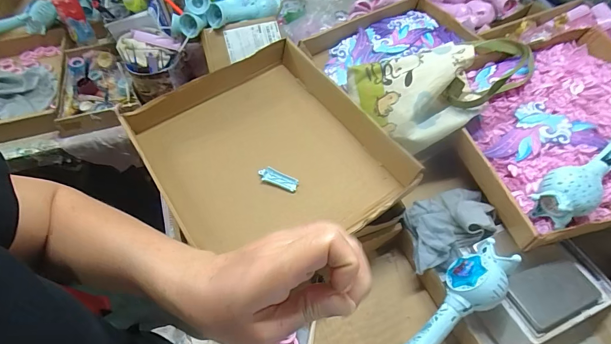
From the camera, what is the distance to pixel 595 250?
0.70 metres

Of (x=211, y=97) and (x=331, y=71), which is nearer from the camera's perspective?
(x=211, y=97)

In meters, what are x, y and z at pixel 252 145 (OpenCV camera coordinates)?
(-0.102, -0.050, 0.660)

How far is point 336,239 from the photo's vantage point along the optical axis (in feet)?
0.66

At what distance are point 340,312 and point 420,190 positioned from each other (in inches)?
23.16

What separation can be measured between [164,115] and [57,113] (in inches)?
14.39

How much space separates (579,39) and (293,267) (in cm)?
88.6

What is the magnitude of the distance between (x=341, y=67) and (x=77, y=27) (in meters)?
0.76

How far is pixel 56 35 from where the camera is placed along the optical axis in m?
0.99

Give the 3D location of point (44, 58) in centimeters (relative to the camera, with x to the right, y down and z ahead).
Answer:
(-77.3, -33.4, 98.6)

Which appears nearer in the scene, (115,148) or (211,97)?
(211,97)

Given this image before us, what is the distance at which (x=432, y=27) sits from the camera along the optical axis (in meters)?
0.92

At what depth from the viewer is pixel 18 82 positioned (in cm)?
87.3

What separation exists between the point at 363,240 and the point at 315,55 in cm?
46.9

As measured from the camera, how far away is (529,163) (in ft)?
2.17

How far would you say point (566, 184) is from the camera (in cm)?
57.4

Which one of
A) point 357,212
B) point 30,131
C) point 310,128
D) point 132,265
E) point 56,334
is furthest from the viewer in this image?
point 30,131

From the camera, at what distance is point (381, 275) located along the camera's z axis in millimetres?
636

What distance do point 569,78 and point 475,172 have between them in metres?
0.28

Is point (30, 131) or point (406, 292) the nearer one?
point (406, 292)

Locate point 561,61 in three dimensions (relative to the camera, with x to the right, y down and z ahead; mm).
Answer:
(518, -225, 765)

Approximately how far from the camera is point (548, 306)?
54.8cm

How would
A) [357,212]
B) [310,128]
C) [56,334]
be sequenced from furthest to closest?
[310,128] > [357,212] > [56,334]
